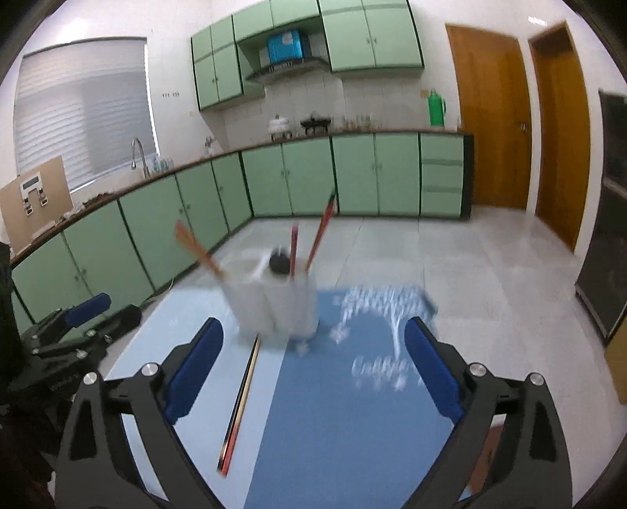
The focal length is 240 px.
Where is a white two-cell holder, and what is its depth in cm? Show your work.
Position in the image: (292, 299)
Edges: (269, 304), (317, 296)
Size in the image = √((317 − 269)² + (304 − 296)²) = 49 px
Physical size ≈ 7.0 cm
Depth = focal length × physical size / size in the image = 240 × 7.0 / 49 = 34.3 cm
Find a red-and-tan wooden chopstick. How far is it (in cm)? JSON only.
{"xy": [183, 235], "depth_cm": 27.6}
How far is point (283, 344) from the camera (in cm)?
36.0
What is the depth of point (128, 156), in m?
1.469
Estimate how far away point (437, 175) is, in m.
1.676
